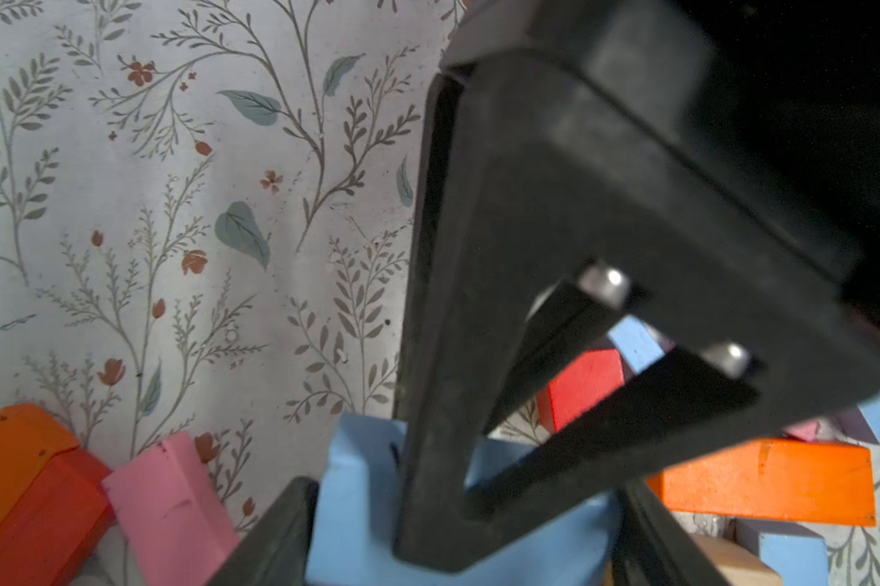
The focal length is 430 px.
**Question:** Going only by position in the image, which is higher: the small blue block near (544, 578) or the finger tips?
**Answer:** the finger tips

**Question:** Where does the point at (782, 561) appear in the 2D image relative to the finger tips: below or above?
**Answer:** below

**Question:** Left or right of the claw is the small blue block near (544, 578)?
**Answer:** right

